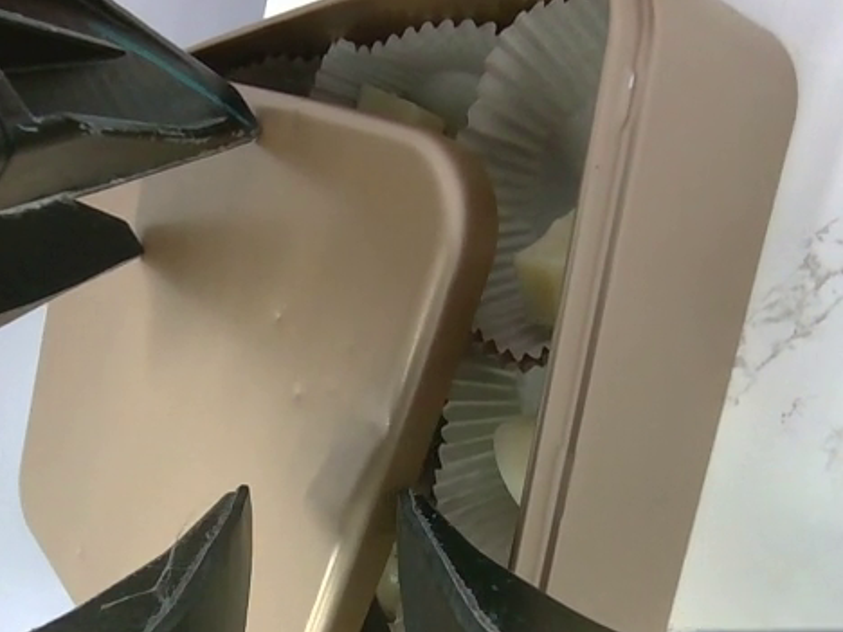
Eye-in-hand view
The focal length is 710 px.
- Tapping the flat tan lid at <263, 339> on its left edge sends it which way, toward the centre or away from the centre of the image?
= toward the centre
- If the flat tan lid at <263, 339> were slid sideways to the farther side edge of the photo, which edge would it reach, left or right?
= right
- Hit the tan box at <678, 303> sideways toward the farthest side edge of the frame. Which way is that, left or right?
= left
